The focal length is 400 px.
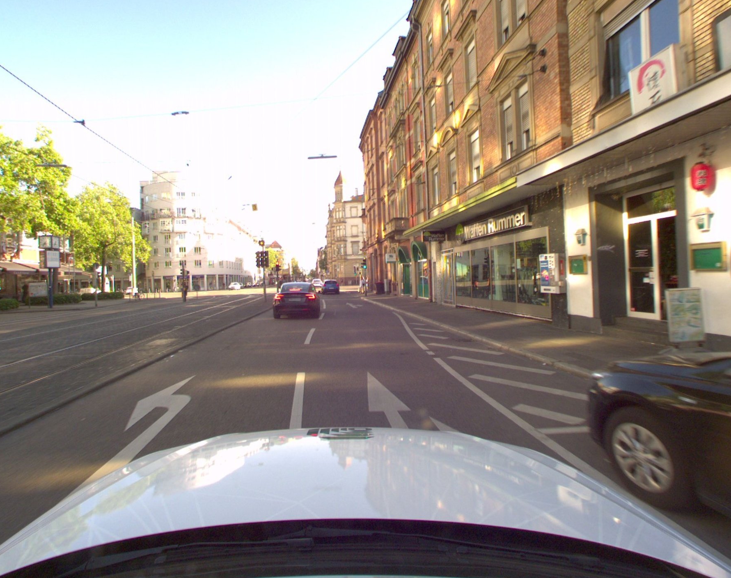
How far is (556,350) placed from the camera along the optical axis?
26.2ft

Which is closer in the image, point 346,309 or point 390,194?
point 346,309

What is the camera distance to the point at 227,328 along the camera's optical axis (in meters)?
12.5

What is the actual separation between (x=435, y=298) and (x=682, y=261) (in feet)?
48.9

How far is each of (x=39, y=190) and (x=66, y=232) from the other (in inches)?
167

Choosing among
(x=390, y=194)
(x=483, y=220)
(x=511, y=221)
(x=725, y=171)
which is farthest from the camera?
(x=390, y=194)

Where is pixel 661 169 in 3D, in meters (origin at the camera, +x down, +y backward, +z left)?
(-2.22, -7.85, -5.47)

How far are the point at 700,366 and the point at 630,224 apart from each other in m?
8.37

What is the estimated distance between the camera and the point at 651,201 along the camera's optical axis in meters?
10.6

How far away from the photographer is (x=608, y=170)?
29.8 feet

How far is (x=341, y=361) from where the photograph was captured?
7.41 m

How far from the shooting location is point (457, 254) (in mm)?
17679

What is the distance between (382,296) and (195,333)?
67.4ft

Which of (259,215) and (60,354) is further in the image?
(259,215)

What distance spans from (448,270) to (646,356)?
16921 mm

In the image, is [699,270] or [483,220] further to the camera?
[483,220]

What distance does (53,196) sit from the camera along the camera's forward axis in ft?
105

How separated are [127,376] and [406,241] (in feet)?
73.7

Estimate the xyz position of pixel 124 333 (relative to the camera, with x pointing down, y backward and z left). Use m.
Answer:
(1.33, -11.58, 7.34)

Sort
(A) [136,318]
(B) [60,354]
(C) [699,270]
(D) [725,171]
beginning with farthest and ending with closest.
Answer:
(A) [136,318] → (B) [60,354] → (C) [699,270] → (D) [725,171]

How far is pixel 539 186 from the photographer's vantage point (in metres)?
10.6

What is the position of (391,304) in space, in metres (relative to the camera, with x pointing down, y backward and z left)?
(0.81, -22.32, -1.35)

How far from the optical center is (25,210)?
27538mm
